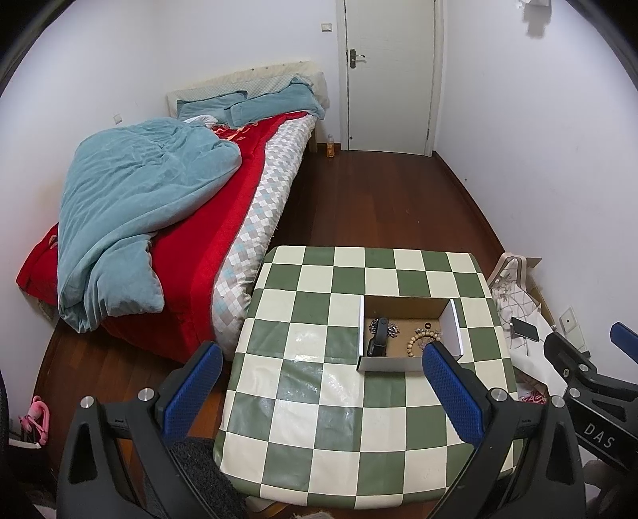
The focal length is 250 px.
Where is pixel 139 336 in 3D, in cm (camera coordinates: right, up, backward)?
(-58.5, -21.1, -61.2)

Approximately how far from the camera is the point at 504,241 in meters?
1.118

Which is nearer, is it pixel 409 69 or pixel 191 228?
pixel 191 228

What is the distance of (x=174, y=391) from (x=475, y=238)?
1626mm

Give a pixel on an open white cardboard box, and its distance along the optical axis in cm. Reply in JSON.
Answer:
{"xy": [398, 363], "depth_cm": 37.3}

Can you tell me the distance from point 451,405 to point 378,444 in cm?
33.6

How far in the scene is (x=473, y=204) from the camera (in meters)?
1.455

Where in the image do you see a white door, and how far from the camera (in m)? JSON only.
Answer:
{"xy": [388, 76], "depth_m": 1.605}

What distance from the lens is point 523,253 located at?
931 mm

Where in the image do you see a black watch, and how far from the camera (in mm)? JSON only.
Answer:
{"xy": [379, 337], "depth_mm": 404}

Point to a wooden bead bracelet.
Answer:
(417,344)

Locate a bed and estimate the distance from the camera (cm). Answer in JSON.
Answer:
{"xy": [167, 223], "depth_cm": 60.8}

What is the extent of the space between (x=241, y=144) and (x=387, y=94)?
1.501m

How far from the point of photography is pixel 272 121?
1.449m

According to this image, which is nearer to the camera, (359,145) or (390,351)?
(390,351)

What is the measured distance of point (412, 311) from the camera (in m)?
0.460

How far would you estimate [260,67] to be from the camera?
5.180ft

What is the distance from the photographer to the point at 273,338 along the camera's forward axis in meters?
0.465

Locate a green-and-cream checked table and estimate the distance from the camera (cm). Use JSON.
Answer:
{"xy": [319, 399], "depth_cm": 38.1}

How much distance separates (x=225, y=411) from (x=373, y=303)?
1.128 ft

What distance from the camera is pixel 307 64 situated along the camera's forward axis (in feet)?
5.118

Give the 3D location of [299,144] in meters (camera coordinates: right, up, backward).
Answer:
(-0.118, 0.704, -1.239)

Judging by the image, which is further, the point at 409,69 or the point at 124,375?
the point at 409,69
